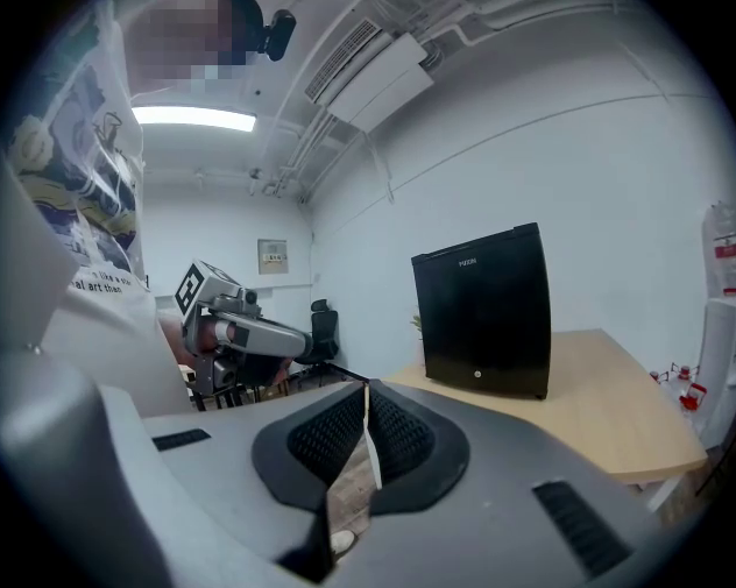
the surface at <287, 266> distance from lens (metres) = 2.627
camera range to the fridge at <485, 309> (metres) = 0.450
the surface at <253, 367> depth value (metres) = 0.170
